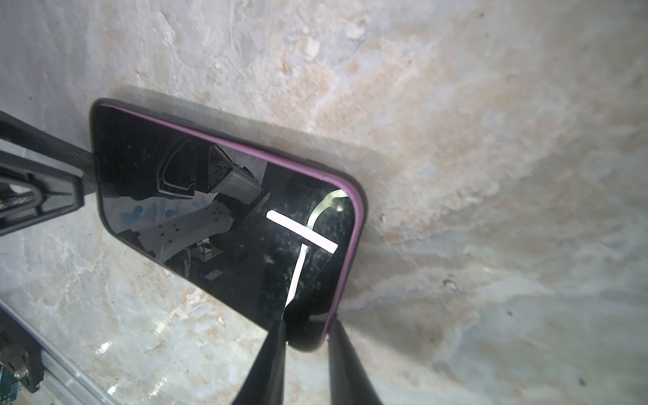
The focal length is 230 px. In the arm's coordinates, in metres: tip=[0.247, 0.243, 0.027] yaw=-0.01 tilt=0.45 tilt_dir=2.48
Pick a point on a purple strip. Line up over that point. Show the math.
Purple strip: at (260, 154)
Spot straight below the gripper: (308, 325)
Offset right in the image ≈ -0.019 m
Offset up in the image ≈ 0.069 m
Image right, in the arm's axes = (cos(yaw), sin(yaw)) = (cos(-0.01), sin(-0.01)) = (1.000, -0.010)
Image up, in the arm's axes = (-sin(yaw), cos(yaw)) = (0.010, 1.000)
Move = offset right × image right + offset up × image up = -0.019 × (1.000, -0.010) + 0.069 × (0.010, 1.000) = (-0.018, 0.069) m
New position = tip + move = (0.247, 0.243) + (-0.018, 0.069) = (0.229, 0.312) m
Distance to move = √((-0.018)² + 0.069²) = 0.071 m
Lined up before moving (within 0.02 m)? 0.071 ≥ 0.02, so no
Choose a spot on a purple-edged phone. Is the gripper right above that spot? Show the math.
Purple-edged phone: at (248, 218)
Spot straight below the gripper: (308, 325)
Offset right in the image ≈ -0.026 m
Offset up in the image ≈ 0.043 m
Image right, in the arm's axes = (cos(yaw), sin(yaw)) = (cos(-0.01), sin(-0.01)) = (1.000, -0.010)
Image up, in the arm's axes = (-sin(yaw), cos(yaw)) = (0.010, 1.000)
Move = offset right × image right + offset up × image up = -0.026 × (1.000, -0.010) + 0.043 × (0.010, 1.000) = (-0.026, 0.043) m
New position = tip + move = (0.247, 0.243) + (-0.026, 0.043) = (0.221, 0.286) m
Distance to move = √((-0.026)² + 0.043²) = 0.050 m
Lined up (within 0.02 m)? 0.050 ≥ 0.02, so no
